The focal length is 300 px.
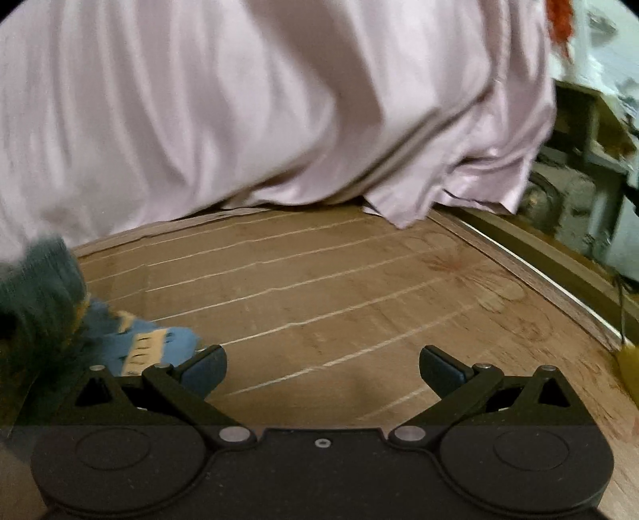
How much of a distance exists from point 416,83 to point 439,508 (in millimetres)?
445

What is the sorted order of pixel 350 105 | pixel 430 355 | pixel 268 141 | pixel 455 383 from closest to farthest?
pixel 455 383 < pixel 430 355 < pixel 350 105 < pixel 268 141

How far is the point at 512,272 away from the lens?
38.2 cm

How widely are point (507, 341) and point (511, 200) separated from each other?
0.294 meters

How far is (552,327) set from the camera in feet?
0.944

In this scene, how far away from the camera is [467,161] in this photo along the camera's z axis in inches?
20.19

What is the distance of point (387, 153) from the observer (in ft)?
1.379

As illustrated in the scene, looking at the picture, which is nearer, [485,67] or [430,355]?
[430,355]

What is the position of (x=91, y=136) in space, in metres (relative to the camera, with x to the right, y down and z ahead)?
(-0.379, -0.232, 0.326)

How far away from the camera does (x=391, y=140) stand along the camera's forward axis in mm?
391

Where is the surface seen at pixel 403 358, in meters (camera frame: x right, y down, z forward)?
(0.073, 0.074, 0.266)

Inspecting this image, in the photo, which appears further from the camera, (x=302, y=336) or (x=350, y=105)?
(x=350, y=105)

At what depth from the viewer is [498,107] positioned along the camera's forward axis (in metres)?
0.446

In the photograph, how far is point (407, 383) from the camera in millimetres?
242

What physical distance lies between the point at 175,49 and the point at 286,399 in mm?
522

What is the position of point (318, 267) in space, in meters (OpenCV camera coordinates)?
(-0.010, -0.015, 0.382)

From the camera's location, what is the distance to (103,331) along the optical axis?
0.254 meters

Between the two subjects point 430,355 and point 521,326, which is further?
point 521,326

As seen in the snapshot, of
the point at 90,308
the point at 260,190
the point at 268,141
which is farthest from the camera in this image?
the point at 260,190

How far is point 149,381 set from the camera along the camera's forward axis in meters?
0.073

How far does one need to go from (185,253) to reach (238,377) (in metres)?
0.241

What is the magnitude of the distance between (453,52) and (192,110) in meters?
0.447

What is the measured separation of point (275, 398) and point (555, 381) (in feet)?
0.674
